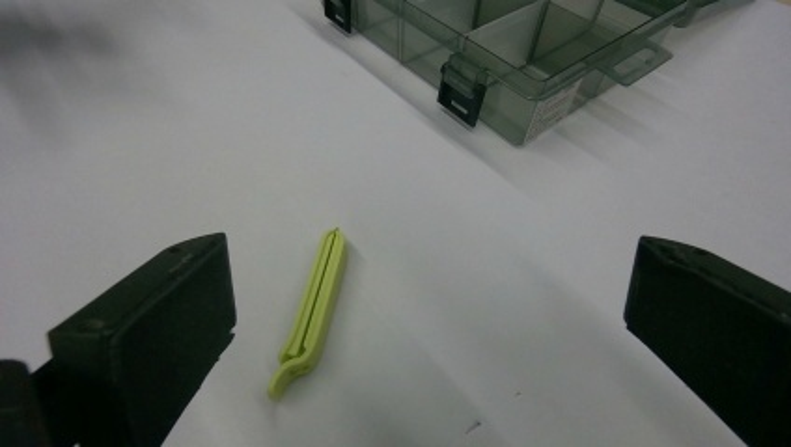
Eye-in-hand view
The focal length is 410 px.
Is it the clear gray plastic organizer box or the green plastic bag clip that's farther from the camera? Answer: clear gray plastic organizer box
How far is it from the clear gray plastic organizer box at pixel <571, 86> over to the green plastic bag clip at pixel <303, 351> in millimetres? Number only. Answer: 172
